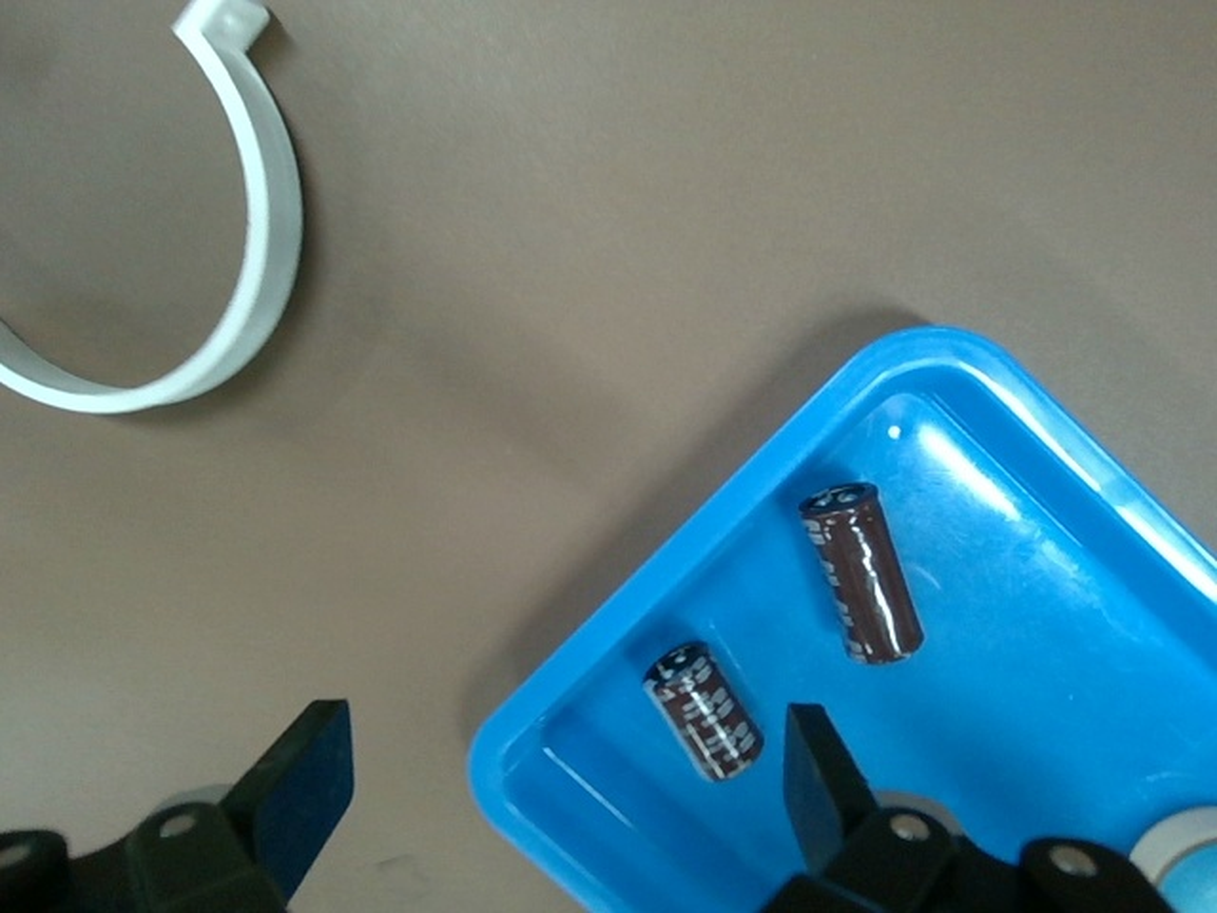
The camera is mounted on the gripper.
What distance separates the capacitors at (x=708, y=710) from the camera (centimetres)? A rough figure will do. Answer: I'd say 28 centimetres.
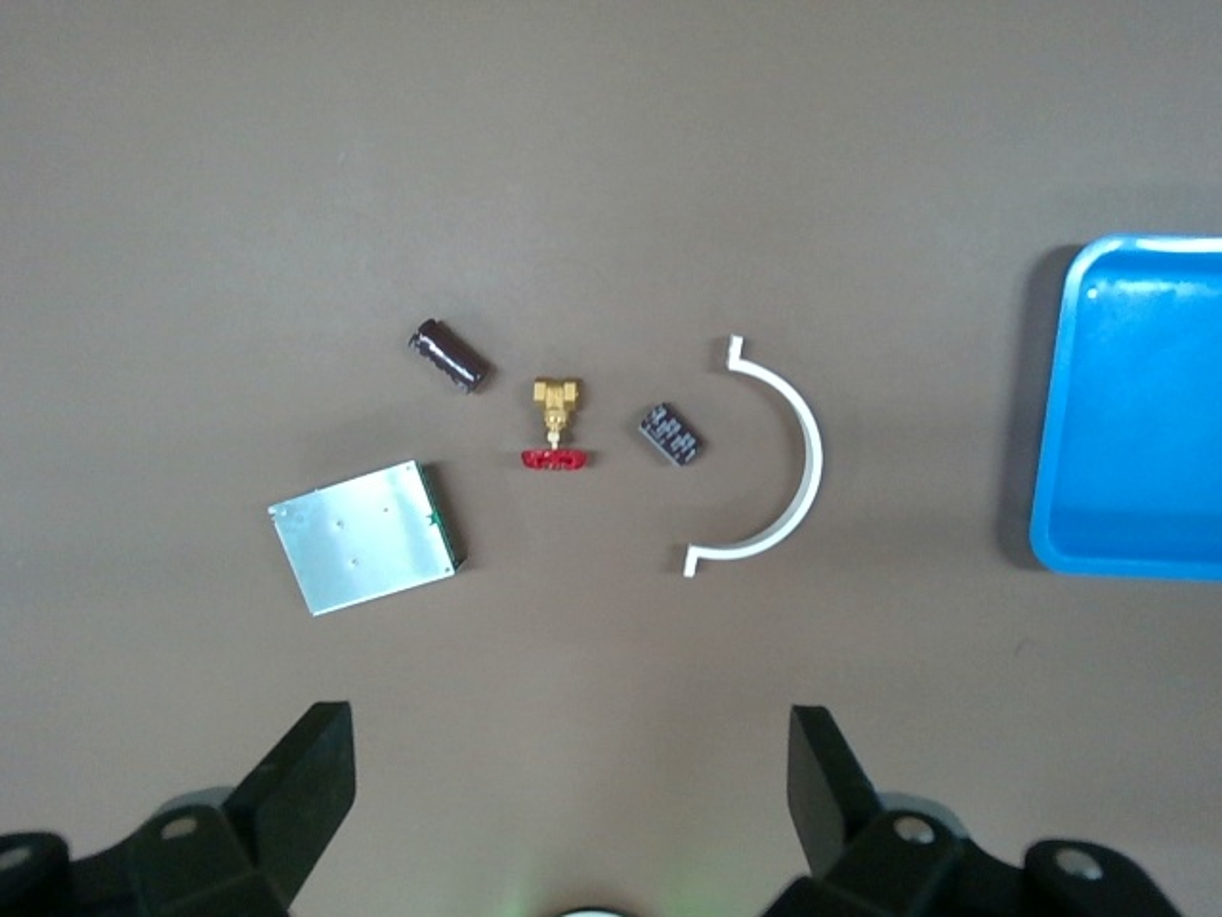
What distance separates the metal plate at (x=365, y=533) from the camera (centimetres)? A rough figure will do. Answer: I'd say 60 centimetres.
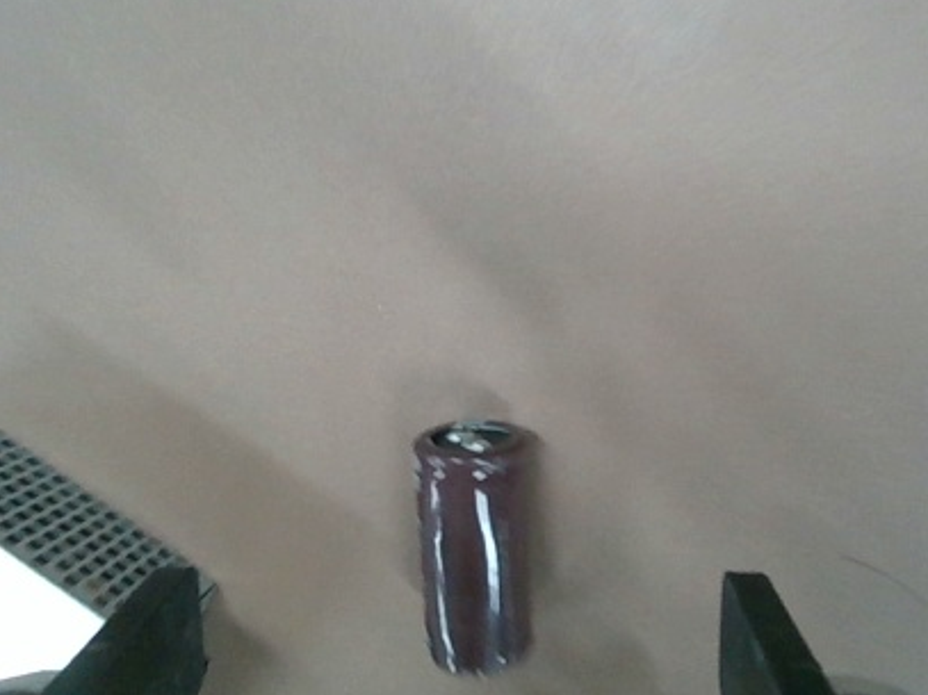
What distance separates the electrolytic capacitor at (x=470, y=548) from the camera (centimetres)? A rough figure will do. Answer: I'd say 23 centimetres.
